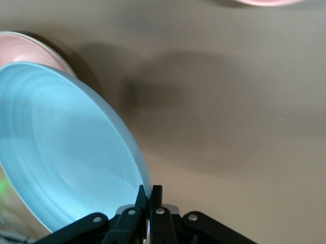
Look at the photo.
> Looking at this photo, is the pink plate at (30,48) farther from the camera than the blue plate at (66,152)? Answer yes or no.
yes
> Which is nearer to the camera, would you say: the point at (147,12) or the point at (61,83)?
point at (61,83)
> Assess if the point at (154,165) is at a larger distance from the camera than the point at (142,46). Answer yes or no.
yes
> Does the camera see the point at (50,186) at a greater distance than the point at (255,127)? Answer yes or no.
no
